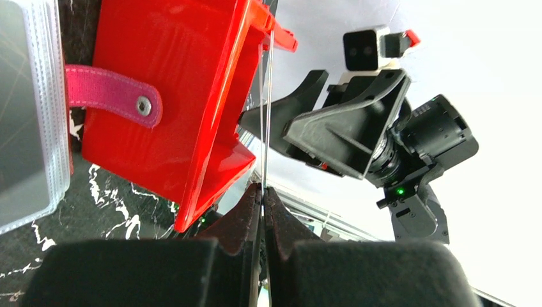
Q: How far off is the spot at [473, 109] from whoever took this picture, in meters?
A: Roughly 0.422m from the viewpoint.
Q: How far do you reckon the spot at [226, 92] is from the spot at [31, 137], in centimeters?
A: I'd say 7.9cm.
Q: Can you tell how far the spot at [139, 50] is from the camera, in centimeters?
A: The camera is 13.2cm from the spot at [139, 50].
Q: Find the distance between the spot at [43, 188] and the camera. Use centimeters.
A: Depth: 11.7cm.
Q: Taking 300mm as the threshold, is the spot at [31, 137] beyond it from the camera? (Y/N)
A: N
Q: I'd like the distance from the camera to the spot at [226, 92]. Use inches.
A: About 5.0in.
